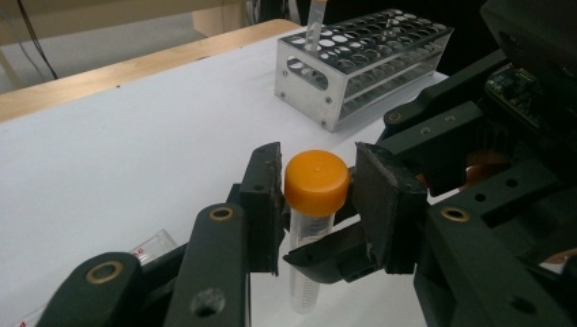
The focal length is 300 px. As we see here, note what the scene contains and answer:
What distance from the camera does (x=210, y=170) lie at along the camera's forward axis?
0.283 m

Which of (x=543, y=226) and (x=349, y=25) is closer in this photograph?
(x=543, y=226)

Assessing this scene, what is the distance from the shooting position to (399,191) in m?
0.073

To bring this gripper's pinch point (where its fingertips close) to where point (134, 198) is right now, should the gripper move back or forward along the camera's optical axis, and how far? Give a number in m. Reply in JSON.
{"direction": "forward", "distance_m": 0.142}

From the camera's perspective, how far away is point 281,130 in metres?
0.337

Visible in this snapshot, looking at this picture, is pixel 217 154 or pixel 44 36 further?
pixel 44 36

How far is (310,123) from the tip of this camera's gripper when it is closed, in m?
0.244

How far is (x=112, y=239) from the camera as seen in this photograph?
22.5 cm

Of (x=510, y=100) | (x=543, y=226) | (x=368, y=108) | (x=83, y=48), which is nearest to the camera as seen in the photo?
(x=543, y=226)

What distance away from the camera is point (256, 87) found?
39.6cm

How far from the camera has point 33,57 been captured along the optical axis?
1216 mm

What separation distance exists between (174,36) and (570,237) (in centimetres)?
240.7

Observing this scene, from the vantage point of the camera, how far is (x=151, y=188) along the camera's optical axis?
0.262m

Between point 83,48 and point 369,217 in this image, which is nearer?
point 369,217

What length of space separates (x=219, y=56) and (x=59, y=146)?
9.96 inches

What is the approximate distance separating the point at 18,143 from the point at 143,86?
0.143 metres

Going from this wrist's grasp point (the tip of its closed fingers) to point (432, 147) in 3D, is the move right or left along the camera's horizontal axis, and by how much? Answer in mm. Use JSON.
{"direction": "right", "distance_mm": 50}

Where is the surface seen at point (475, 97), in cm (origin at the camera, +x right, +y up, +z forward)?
(8.3, 2.9, 13.0)

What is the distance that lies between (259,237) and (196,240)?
2.1cm

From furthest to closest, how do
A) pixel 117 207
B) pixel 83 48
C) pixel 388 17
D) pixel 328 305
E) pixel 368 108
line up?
1. pixel 83 48
2. pixel 388 17
3. pixel 368 108
4. pixel 117 207
5. pixel 328 305

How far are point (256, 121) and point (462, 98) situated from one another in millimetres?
242

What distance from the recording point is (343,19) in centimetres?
127.0

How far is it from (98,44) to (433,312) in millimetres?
2401

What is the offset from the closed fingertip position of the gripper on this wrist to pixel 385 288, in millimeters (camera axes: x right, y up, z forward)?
(61, -89, 103)

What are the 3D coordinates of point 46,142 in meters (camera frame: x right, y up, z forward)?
(-0.240, 0.021, 0.292)

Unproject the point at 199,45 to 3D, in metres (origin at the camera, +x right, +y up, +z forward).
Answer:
(-0.158, 0.209, 0.522)

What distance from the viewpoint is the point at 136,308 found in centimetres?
5.7
